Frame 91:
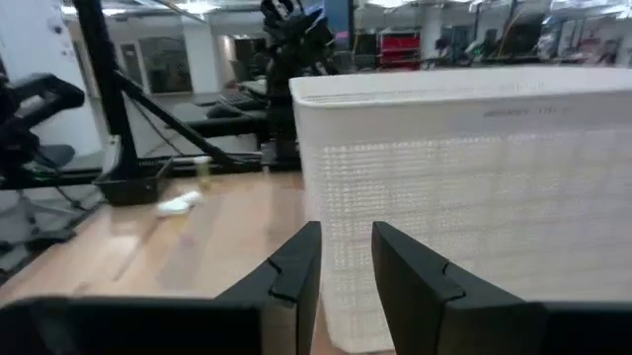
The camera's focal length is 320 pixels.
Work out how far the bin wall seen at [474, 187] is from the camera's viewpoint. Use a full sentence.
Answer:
In camera coordinates, the bin wall seen at [474, 187] has a depth of 209mm.
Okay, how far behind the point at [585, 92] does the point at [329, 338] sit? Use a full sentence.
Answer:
How much farther the point at [329, 338] is than the point at [585, 92] from the camera: 112mm.
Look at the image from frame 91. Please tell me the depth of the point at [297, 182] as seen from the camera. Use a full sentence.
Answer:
The depth of the point at [297, 182] is 675mm.
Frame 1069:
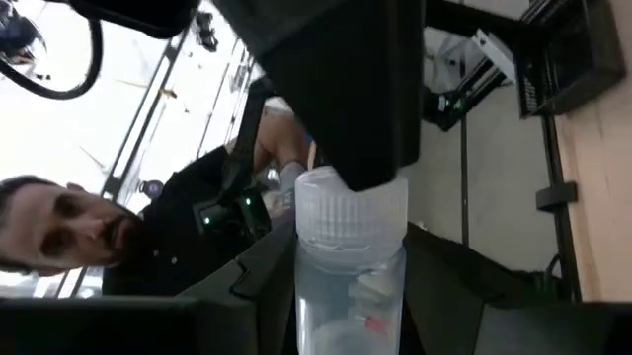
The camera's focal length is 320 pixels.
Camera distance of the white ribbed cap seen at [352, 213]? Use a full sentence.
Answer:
As far as I can tell, the white ribbed cap seen at [352, 213] is 77mm from the camera.
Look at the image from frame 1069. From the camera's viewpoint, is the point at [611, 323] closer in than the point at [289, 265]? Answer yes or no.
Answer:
yes
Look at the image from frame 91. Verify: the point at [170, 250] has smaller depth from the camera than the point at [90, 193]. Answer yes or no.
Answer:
yes
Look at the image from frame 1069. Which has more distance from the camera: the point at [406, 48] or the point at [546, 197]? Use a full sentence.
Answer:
Of the point at [546, 197] and the point at [406, 48], the one with the larger depth is the point at [546, 197].
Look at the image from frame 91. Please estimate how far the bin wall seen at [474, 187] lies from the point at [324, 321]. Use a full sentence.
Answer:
Measured in 3D, the distance from the bin wall seen at [474, 187] to the point at [324, 321] is 192mm.
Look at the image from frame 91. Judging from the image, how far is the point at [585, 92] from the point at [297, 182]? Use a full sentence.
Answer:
The Euclidean distance from the point at [585, 92] to the point at [297, 182] measures 532mm.
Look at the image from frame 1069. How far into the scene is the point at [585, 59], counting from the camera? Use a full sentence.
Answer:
The camera sees the point at [585, 59] at a depth of 414mm.
